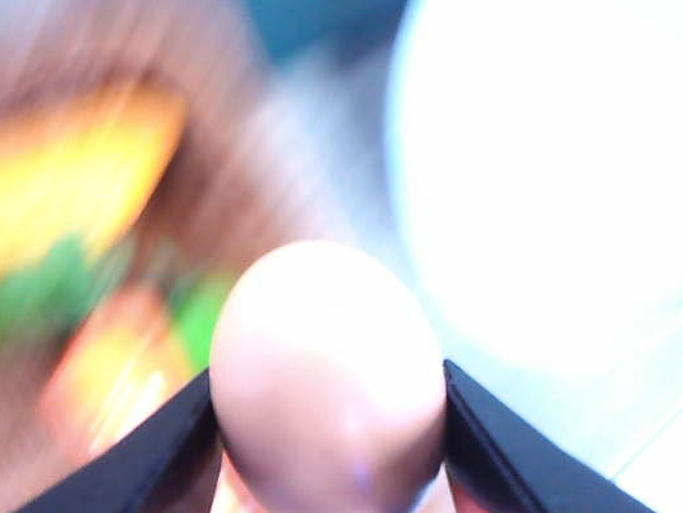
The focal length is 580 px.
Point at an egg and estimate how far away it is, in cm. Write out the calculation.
Location: (328, 381)
Endpoints: (212, 393), (444, 393)
Span in pixels = 444 - 212 = 232 px
Real span ≈ 4.1 cm
Distance from the camera = focal length * real span / span in pixels = 580 * 4.1 / 232 = 10.2 cm
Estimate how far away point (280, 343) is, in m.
0.096
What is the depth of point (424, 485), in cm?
10.0
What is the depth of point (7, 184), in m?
0.222
